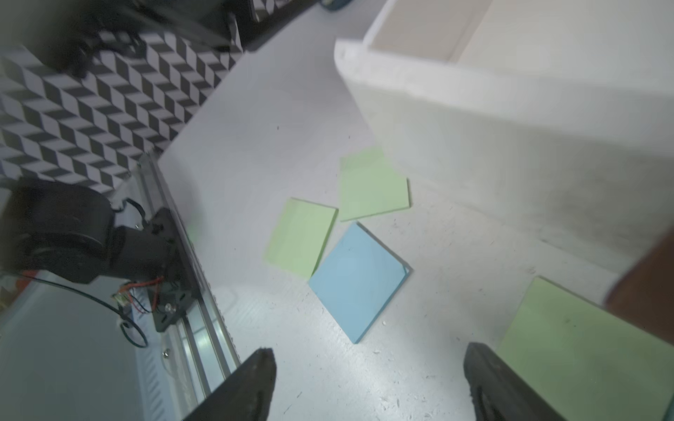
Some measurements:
I'd like to know the width of the blue note at [359, 276]. A rough figure will do. Answer: 7 centimetres
how far is the blue note at [359, 276] from the paper at [373, 187] in real life
A rough figure will do. Answer: 9 centimetres
From where this photo was taken, how far away is the paper at [373, 187]? A rough figure will do. Answer: 25 centimetres
Please report the distance between the lens and the blue note at [359, 276]. A rough figure will do. Answer: 22 centimetres
